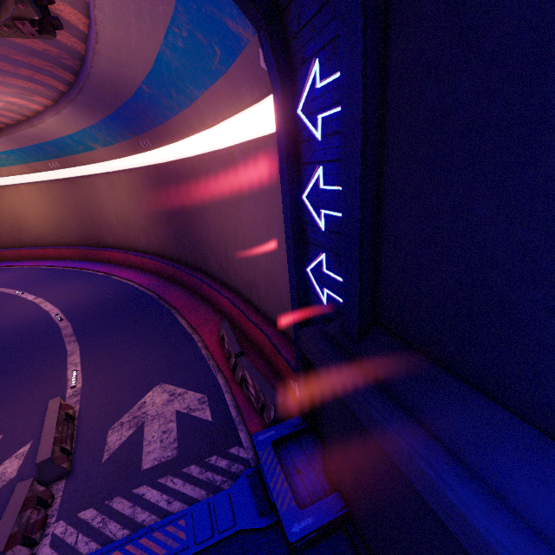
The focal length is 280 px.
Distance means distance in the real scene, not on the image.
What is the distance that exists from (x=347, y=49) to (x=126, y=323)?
1545 centimetres

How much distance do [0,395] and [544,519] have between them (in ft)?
49.9

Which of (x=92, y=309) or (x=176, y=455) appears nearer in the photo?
(x=176, y=455)

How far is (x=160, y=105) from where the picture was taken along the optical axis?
11.7 metres

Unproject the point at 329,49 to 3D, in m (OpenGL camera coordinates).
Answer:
(0.68, 3.00, -3.66)

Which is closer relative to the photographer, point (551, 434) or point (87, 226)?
point (551, 434)

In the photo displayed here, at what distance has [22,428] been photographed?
349 inches

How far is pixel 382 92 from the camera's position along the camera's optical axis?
3053 millimetres

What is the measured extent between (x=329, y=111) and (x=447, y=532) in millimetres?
5302

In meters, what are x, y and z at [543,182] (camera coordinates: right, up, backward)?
(1.87, 0.67, -1.95)

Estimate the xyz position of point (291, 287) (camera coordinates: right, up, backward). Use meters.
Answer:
(0.32, -0.22, -6.22)

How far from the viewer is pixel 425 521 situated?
3.35m

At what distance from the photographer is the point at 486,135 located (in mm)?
2215

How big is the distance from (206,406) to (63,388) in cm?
597

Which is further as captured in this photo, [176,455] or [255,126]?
[255,126]

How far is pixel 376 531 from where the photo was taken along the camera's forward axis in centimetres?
464

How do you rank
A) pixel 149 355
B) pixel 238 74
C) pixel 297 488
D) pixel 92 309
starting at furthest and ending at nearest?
pixel 92 309 > pixel 149 355 > pixel 238 74 > pixel 297 488

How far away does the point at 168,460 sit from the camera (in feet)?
24.3

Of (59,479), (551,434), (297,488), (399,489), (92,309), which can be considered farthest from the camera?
(92,309)

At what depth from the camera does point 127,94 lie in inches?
476

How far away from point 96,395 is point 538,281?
12253 millimetres

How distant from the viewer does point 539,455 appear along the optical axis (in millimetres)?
2271

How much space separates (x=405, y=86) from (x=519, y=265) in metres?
2.02
